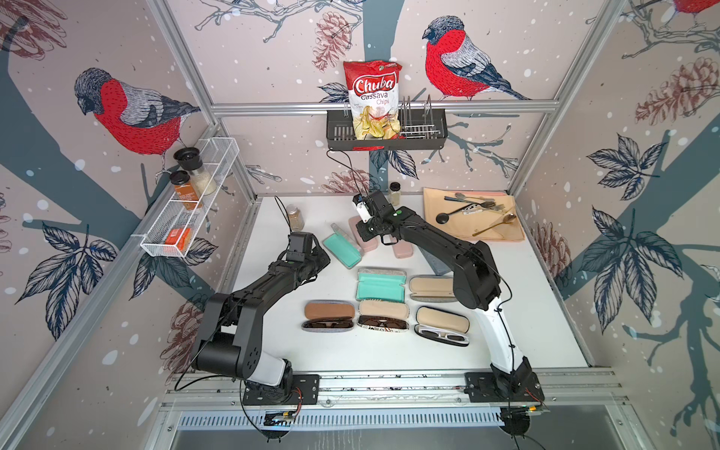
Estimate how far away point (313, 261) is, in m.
0.810
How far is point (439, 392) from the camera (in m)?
0.756
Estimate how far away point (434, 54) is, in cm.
85.9
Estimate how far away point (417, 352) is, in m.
0.814
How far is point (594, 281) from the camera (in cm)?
83.8
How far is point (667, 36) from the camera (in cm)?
61.5
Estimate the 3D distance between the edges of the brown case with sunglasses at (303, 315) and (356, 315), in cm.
17.1
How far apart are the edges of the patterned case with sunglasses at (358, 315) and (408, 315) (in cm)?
16.2
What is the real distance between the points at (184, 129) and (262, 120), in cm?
26.3
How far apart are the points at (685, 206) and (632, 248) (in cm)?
16.0
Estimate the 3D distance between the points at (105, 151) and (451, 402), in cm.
103.3
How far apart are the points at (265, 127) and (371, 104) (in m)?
0.451
